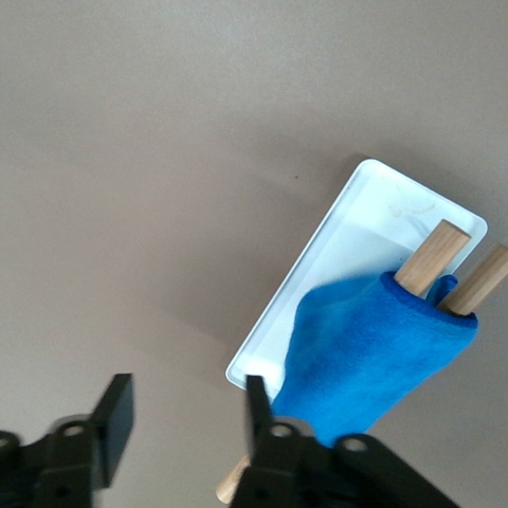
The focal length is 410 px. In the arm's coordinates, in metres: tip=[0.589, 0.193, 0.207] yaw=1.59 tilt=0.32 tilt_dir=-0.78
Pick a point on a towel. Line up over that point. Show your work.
Towel: pixel (369, 349)
Spot straight below the gripper: (257, 256)
Gap right in the picture ≈ 0.079 m
Gap up in the picture ≈ -0.008 m
Picture right, in the arm's axes = (cos(yaw), sin(yaw)) = (cos(1.59), sin(1.59)) = (-0.019, 1.000)
Picture up, in the arm's axes = (-sin(yaw), cos(yaw)) = (-1.000, -0.019)
Move = gap right × picture right + gap up × picture up = 0.079 × (-0.019, 1.000) + (-0.008) × (-1.000, -0.019) = (0.006, 0.079) m
Goal = tip + move = (0.589, 0.193) + (0.006, 0.079) = (0.595, 0.272) m
Distance to move = √(0.006² + 0.079²) = 0.079 m
Lined up before moving (within 0.02 m)? 0.079 ≥ 0.02, so no
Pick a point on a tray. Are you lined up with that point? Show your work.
Tray: pixel (347, 233)
Spot straight below the gripper: (257, 256)
Gap right in the picture ≈ 0.074 m
Gap up in the picture ≈ 0.025 m
Picture right, in the arm's axes = (cos(yaw), sin(yaw)) = (cos(1.59), sin(1.59)) = (-0.019, 1.000)
Picture up, in the arm's axes = (-sin(yaw), cos(yaw)) = (-1.000, -0.019)
Move = gap right × picture right + gap up × picture up = 0.074 × (-0.019, 1.000) + 0.025 × (-1.000, -0.019) = (-0.026, 0.074) m
Goal = tip + move = (0.589, 0.193) + (-0.026, 0.074) = (0.563, 0.267) m
Distance to move = √((-0.026)² + 0.074²) = 0.078 m
Lined up (within 0.02 m)? 0.078 ≥ 0.02, so no
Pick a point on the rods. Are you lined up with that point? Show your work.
Rods: pixel (433, 255)
Spot straight below the gripper: (257, 256)
Gap right in the picture ≈ 0.103 m
Gap up in the picture ≈ 0.048 m
Picture right, in the arm's axes = (cos(yaw), sin(yaw)) = (cos(1.59), sin(1.59)) = (-0.019, 1.000)
Picture up, in the arm's axes = (-sin(yaw), cos(yaw)) = (-1.000, -0.019)
Move = gap right × picture right + gap up × picture up = 0.103 × (-0.019, 1.000) + 0.048 × (-1.000, -0.019) = (-0.050, 0.102) m
Goal = tip + move = (0.589, 0.193) + (-0.050, 0.102) = (0.539, 0.295) m
Distance to move = √((-0.050)² + 0.102²) = 0.114 m
Lined up (within 0.02 m)? 0.114 ≥ 0.02, so no
